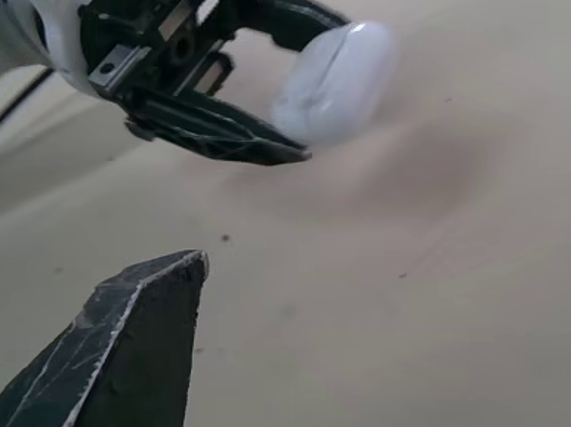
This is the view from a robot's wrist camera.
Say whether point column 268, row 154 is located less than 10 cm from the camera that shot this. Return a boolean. false
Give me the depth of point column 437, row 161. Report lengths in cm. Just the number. 24.7
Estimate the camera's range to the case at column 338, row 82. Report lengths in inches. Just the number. 8.2
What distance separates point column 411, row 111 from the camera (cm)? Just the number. 27.1
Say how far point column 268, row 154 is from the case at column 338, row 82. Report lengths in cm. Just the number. 4.0
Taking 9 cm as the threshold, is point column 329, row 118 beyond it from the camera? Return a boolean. true
